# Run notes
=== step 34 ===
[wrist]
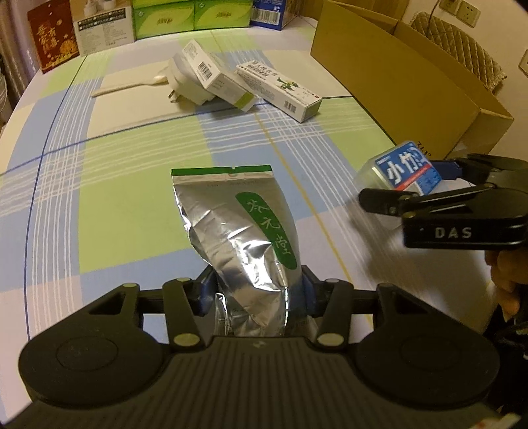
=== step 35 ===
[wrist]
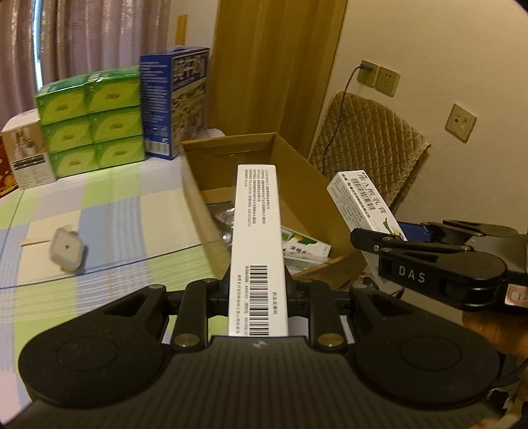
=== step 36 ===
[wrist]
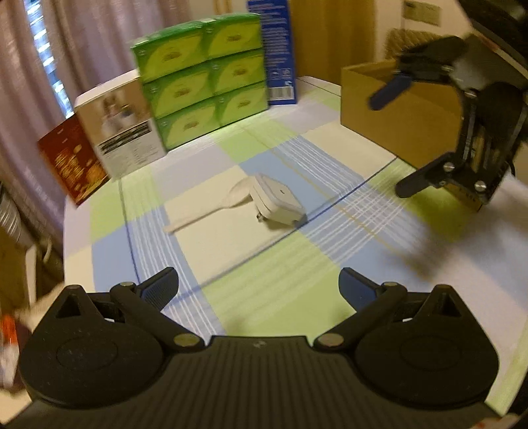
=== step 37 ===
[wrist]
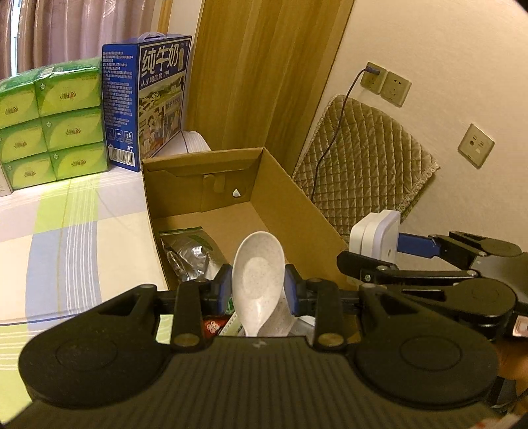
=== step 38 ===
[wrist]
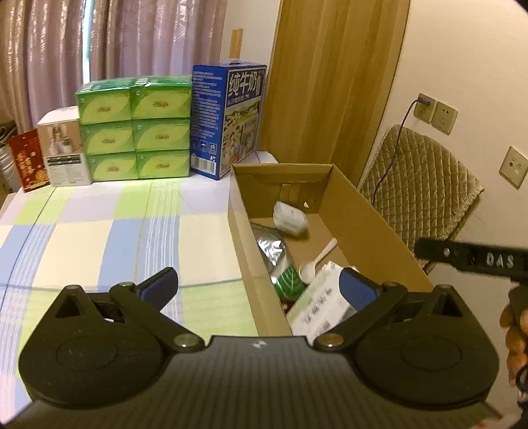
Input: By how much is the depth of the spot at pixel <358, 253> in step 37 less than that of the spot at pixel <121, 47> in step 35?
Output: 80.7 cm
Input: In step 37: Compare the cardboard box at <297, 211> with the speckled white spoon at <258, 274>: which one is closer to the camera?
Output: the speckled white spoon
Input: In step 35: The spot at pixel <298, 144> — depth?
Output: 104.9 cm
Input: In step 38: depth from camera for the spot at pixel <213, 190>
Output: 57.7 cm
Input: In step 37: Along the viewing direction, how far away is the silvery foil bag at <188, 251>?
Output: 33.3 cm
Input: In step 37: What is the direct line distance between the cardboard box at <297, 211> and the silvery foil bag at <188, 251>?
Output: 17.0 cm
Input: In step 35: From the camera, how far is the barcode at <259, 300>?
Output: 9.7 cm
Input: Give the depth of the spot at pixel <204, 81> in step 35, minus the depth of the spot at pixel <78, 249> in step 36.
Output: 32.5 cm
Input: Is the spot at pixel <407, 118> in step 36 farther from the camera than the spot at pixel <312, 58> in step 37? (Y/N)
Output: N
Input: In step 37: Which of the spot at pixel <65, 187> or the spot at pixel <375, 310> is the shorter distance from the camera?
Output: the spot at pixel <375, 310>
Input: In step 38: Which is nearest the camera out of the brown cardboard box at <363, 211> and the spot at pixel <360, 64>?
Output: the brown cardboard box at <363, 211>
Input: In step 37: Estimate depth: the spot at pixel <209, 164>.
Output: 38.5 cm
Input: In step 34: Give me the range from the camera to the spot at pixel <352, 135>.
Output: 29.6 cm
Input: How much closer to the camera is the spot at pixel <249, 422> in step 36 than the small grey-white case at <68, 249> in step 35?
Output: 29.0 cm
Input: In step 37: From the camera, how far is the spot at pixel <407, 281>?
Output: 12.4 cm
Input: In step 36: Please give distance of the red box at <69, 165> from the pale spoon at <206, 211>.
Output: 29.3 cm
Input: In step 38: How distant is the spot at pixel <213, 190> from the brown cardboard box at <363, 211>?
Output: 34.2 cm
